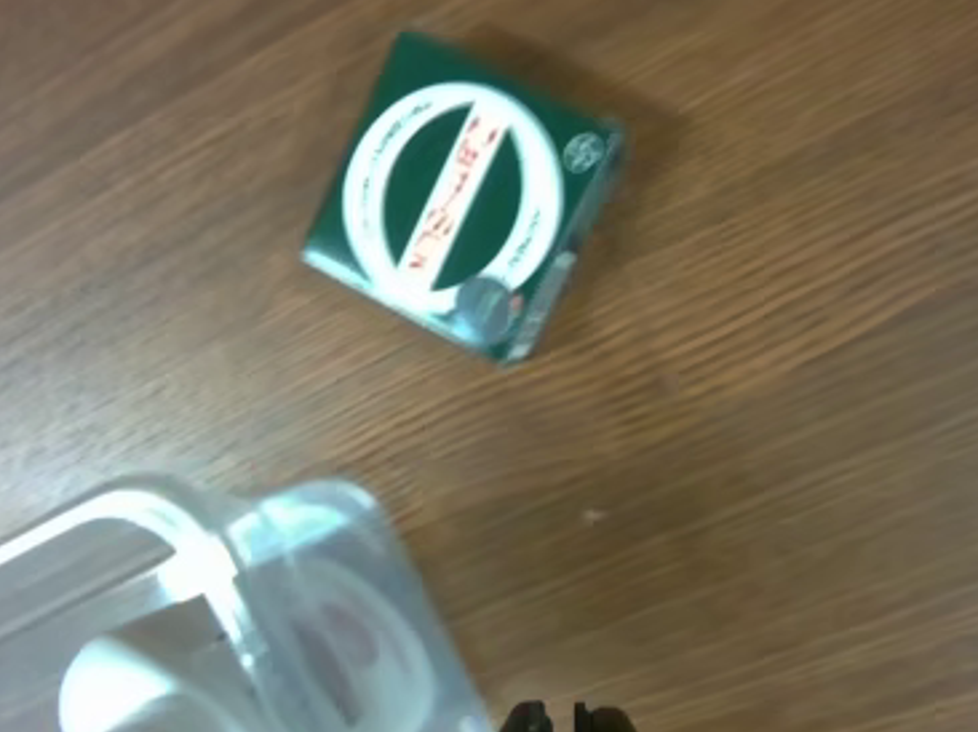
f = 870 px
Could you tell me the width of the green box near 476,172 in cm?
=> 6.3 centimeters
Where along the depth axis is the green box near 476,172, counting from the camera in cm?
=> 21.5 centimeters
